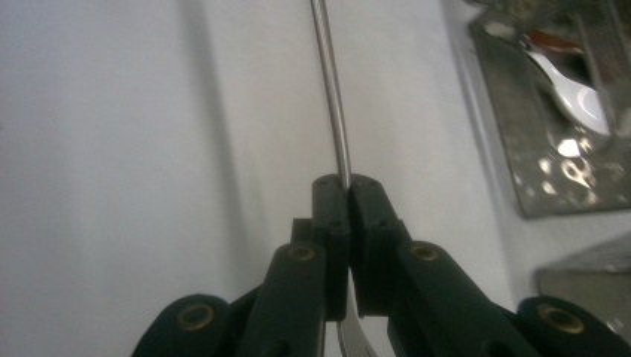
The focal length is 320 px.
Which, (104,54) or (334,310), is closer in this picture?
(334,310)

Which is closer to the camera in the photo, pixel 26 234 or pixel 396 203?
pixel 26 234

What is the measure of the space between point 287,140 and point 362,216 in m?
0.08

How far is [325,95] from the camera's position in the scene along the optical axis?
0.17 m

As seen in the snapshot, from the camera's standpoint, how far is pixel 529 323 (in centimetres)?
5.5

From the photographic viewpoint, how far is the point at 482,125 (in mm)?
220

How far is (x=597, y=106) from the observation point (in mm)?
252

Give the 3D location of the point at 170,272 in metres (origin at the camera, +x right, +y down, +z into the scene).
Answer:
(-0.056, 0.036, 0.124)

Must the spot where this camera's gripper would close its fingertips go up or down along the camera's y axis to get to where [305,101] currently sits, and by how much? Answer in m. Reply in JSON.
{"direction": "up", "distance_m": 0.048}

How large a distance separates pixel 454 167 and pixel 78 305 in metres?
0.20

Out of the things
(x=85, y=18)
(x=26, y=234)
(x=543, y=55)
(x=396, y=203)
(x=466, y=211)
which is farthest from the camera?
(x=543, y=55)

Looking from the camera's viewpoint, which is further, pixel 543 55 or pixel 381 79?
pixel 543 55

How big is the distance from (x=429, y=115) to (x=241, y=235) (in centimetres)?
13.6

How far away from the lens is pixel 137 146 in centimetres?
12.9

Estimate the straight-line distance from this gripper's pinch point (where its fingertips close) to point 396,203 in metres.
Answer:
0.07

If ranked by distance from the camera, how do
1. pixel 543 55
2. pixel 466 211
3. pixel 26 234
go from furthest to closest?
pixel 543 55
pixel 466 211
pixel 26 234

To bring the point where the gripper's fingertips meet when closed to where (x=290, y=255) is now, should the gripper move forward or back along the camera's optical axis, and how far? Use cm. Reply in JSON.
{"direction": "back", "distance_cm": 4.1}

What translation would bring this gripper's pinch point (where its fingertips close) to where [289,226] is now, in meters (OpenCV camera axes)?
(-0.020, 0.013, 0.035)

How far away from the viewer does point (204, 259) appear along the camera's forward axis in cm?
13.0

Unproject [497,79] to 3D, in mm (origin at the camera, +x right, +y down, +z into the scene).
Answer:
(124, -68, 217)

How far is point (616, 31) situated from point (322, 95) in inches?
5.88

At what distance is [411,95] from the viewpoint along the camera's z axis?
0.20 m

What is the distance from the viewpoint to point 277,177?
0.15m

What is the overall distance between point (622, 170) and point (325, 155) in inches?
11.31

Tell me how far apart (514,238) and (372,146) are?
0.12 meters

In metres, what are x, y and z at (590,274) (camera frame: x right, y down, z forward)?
(0.156, 0.053, 0.181)

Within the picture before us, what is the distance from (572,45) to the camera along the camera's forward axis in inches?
9.96
